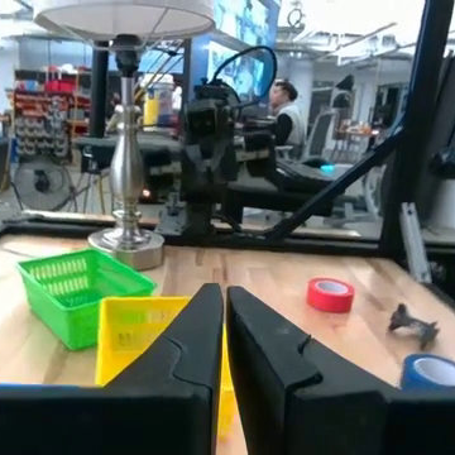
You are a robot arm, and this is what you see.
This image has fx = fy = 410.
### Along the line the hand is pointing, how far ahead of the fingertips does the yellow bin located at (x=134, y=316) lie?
In the gripper's forward direction, the gap from the tips to the yellow bin located at (x=134, y=316) measures 235 millimetres.

